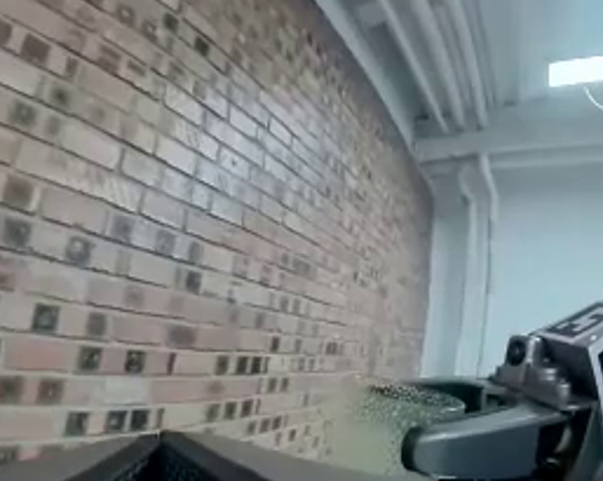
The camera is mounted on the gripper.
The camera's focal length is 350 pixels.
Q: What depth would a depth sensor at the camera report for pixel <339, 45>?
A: 1.54 m
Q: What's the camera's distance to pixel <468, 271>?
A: 2.80 m
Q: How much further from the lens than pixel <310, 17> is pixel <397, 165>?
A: 0.92 m
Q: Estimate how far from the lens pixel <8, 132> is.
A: 0.38 m
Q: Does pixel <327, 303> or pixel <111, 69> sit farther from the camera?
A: Pixel <327, 303>
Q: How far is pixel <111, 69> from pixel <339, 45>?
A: 1.24 m
